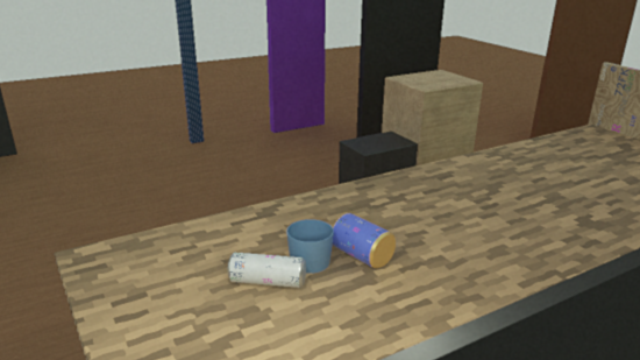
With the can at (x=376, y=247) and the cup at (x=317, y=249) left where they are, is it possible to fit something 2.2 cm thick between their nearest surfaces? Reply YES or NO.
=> NO
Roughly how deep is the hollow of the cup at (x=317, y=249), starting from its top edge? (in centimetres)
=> 6.5 cm
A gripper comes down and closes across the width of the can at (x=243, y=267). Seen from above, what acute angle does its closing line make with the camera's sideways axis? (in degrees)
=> 82 deg
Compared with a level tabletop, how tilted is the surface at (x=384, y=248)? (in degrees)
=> 90 deg
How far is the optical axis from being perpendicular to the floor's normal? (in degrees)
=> 24 deg
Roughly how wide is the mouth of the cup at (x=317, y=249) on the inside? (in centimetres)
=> 8.4 cm
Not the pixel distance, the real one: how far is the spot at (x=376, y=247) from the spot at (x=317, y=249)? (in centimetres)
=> 10.9 cm
